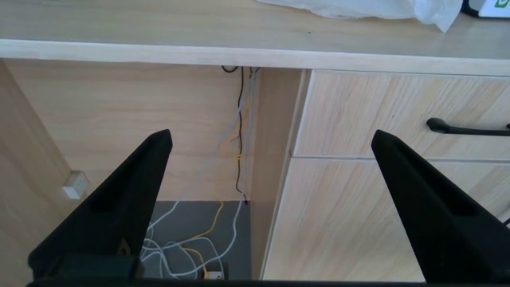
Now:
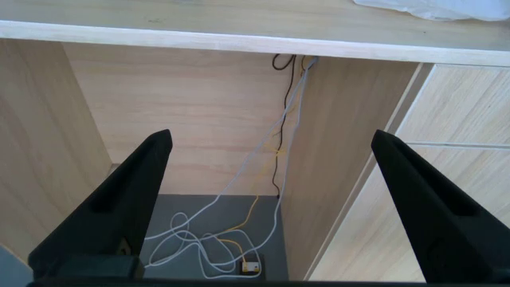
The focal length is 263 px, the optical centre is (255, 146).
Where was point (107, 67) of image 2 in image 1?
[48, 72]
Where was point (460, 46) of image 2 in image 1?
[334, 49]
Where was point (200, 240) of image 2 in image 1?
[162, 249]
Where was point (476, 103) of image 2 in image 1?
[372, 113]
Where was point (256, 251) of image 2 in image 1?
[219, 260]
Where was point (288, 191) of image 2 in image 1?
[252, 198]
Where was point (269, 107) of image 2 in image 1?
[225, 111]
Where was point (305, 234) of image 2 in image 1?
[259, 245]
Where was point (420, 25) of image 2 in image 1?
[311, 24]
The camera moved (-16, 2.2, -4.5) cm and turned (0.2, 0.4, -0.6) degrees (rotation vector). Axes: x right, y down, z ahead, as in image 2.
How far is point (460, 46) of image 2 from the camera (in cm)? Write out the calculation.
In image 1: (334, 49)
Lens distortion: small
Without the rotation = (334, 49) rotated by (-0.2, -0.4, 0.6) degrees = (333, 51)
Parallax in x = 333 - 460 = -127 px
Pixels from centre = 333 - 255 = 78 px
Depth = (focal length · move right - pixels from centre · move ahead) / parallax = (263 · (-16) - 78 · (-4.5)) / (-127) = (-4208 - (-351)) / (-127) = -3857 / (-127) = 30.4 cm
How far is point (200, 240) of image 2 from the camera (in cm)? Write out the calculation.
In image 1: (162, 249)
Lens distortion: small
Without the rotation = (162, 249) rotated by (-0.2, -0.4, 0.6) degrees = (159, 249)
Parallax in x = 159 - 200 = -41 px
Pixels from centre = 159 - 255 = -96 px
Depth = (focal length · move right - pixels from centre · move ahead) / parallax = (263 · (-16) - (-96) · (-4.5)) / (-41) = (-4208 - 432) / (-41) = -4640 / (-41) = 113.2 cm
